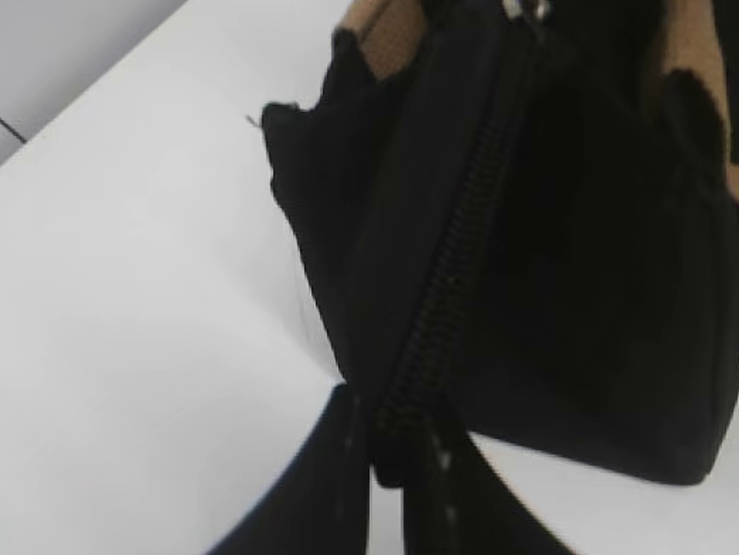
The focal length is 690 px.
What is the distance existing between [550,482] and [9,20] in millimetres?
441

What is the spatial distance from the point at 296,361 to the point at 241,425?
3.5cm

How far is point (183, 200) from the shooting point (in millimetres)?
363

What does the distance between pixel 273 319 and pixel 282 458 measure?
2.49 inches

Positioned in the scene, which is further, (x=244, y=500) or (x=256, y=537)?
(x=244, y=500)

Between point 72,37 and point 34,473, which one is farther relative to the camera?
point 72,37

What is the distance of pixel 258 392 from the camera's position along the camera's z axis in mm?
307

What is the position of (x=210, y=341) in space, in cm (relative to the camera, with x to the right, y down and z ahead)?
(-7.4, 3.0, 32.4)

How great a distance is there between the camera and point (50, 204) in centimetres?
38.4

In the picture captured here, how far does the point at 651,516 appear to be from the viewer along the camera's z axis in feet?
0.818

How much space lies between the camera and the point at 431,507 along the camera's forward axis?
0.272ft

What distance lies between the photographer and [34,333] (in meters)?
0.350

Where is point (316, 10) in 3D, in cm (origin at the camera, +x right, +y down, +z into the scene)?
(-3.1, -15.6, 40.2)

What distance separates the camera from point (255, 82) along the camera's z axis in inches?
15.30

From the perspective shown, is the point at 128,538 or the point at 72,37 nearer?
the point at 128,538

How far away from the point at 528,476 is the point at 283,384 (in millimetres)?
110

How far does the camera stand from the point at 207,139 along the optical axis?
0.378 meters
